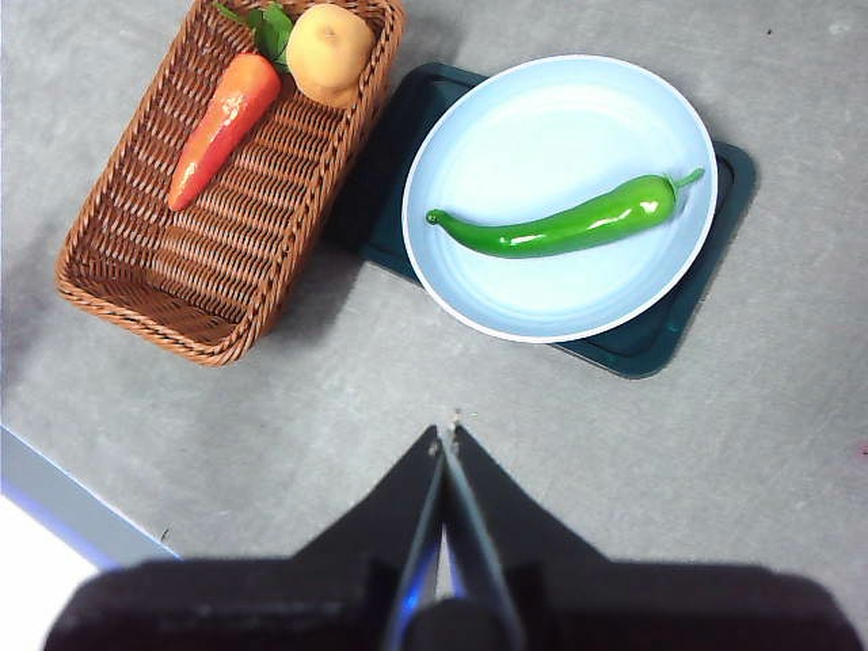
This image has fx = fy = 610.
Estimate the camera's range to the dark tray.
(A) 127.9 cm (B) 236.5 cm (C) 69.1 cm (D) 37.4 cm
D
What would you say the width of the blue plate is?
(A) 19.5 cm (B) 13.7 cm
A
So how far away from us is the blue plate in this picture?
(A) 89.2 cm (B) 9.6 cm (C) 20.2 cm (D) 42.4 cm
D
